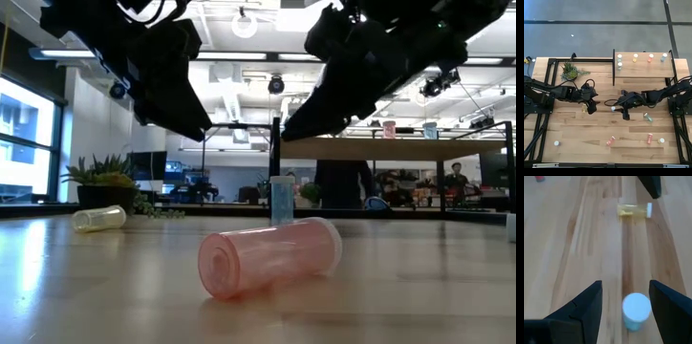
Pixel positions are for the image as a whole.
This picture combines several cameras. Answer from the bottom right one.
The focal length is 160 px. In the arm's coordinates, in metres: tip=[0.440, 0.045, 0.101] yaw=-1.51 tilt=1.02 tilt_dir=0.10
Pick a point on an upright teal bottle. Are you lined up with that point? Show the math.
Upright teal bottle: pixel (635, 311)
Spot straight below the gripper: (627, 310)
Error right in the image ~ 0.007 m
Error up in the image ~ 0.000 m
Image right, in the arm's axes = (cos(yaw), sin(yaw)) = (cos(-1.51), sin(-1.51)) = (0.061, -0.998)
Image up, in the arm's axes = (-sin(yaw), cos(yaw)) = (0.998, 0.061)
Move = error right * image right + error up * image up = 0.007 * (0.061, -0.998) + 0.000 * (0.998, 0.061) = (0.000, -0.007) m
New position = tip + move = (0.440, 0.045) + (0.000, -0.007) = (0.440, 0.038) m
Distance to move = sqrt(0.000**2 + (-0.007)**2) = 0.007 m
Lined up (within 0.02 m)? 0.007 < 0.02, so yes
